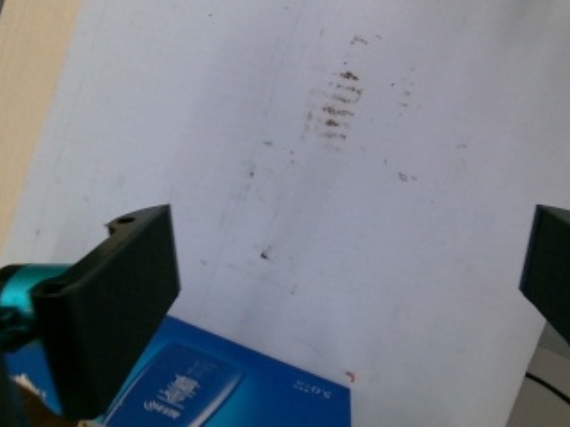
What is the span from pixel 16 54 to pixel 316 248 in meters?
0.361

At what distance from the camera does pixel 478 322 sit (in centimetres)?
33.4

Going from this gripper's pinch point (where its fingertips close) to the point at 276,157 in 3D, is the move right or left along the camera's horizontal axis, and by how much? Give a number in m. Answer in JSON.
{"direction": "left", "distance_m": 0.025}

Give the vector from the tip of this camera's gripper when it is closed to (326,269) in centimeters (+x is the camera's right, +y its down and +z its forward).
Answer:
(2.0, 4.4, 23.9)

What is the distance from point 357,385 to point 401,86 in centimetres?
27.5

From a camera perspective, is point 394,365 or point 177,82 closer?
point 394,365

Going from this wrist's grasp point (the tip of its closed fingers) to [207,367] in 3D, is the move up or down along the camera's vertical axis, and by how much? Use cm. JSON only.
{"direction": "down", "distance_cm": 11.4}

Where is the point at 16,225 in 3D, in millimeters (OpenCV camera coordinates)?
(-259, 11, 395)

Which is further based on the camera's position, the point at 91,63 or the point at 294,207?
the point at 91,63

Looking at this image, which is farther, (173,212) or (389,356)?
(173,212)

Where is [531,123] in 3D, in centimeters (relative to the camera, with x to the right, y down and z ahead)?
(21.7, -7.9, 32.3)

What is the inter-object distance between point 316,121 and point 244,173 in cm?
8.0

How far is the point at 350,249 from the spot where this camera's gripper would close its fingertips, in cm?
24.1

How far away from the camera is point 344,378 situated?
352 millimetres

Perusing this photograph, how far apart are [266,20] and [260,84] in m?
0.059

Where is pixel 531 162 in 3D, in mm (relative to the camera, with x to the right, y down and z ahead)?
(218, -45, 324)

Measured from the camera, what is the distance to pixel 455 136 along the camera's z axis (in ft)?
1.092

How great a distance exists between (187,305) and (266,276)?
79 mm

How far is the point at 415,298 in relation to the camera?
0.341 metres

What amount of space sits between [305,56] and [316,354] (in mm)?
274

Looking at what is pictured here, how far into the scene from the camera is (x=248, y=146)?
1.180 ft

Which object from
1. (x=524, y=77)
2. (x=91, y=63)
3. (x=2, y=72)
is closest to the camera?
(x=524, y=77)

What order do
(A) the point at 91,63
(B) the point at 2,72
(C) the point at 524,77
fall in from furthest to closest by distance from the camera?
(B) the point at 2,72 → (A) the point at 91,63 → (C) the point at 524,77

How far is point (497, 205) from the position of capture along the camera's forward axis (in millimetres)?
329

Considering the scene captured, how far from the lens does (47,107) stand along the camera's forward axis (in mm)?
387

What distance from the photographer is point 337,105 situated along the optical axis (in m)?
0.347

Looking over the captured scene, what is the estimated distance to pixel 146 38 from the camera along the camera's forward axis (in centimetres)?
37.2
